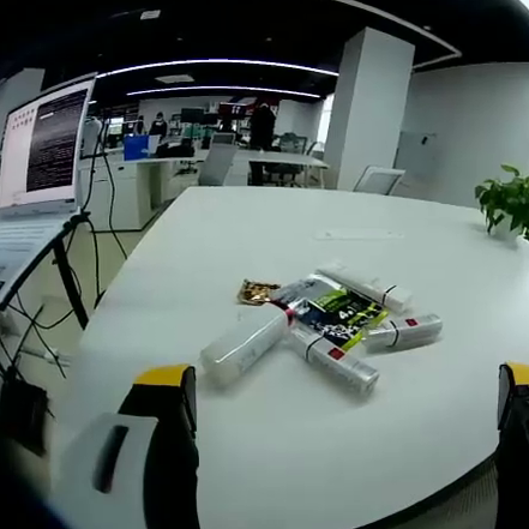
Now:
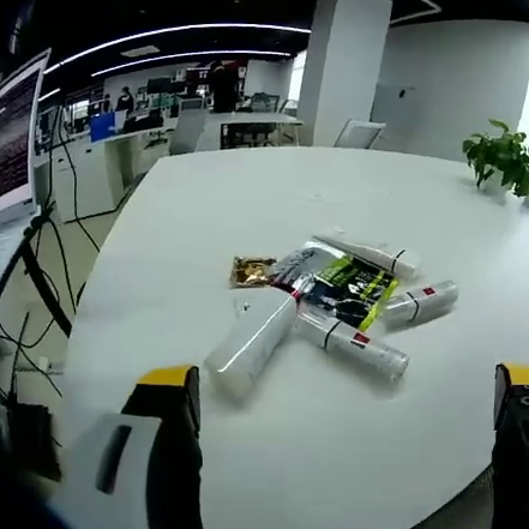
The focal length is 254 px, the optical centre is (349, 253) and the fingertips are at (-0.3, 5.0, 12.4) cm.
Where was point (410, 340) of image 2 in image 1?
[388, 361]
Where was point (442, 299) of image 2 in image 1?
[424, 330]
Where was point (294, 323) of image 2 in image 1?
[284, 336]
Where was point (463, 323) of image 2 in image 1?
[444, 352]
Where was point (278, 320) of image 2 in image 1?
[270, 330]
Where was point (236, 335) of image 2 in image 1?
[231, 335]
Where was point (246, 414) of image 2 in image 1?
[231, 399]
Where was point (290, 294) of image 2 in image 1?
[284, 311]
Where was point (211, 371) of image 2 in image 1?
[206, 358]
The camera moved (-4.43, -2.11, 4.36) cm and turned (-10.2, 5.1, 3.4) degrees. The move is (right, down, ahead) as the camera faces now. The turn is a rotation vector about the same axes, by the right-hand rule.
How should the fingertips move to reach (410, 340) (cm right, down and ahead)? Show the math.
Match in image 1: (388, 361)
Lens distortion: small
Corrected for the turn = (388, 361) rotated by (10.2, -5.1, -3.4) degrees = (368, 308)
Parallax in x = 368 - 410 = -42 px
Pixels from centre = 368 - 349 = 19 px
Depth = (focal length · move right - pixels from centre · move ahead) / parallax = (254 · (-4.43) - 19 · 4.36) / (-42) = (-1125.22 - 82.84) / (-42) = -1208.06 / (-42) = 28.8 cm
Right of the camera ≈ 7.5 cm
Down from the camera ≈ 10.5 cm
Offset = (right, down, depth) - fingertips = (7.5, 10.5, 28.8) - (-0.3, 5.0, 12.4) = (7.8, 5.5, 16.4) cm
Between the fingers? no
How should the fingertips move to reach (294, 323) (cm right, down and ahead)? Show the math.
Match in image 1: (284, 336)
Lens distortion: too large to triangulate
Estimated depth ≈ 27.0 cm
Right of the camera ≈ -6.1 cm
Down from the camera ≈ 7.8 cm
Offset = (right, down, depth) - fingertips = (-6.1, 7.8, 27.0) - (-0.3, 5.0, 12.4) = (-5.8, 2.8, 14.6) cm
Between the fingers? no
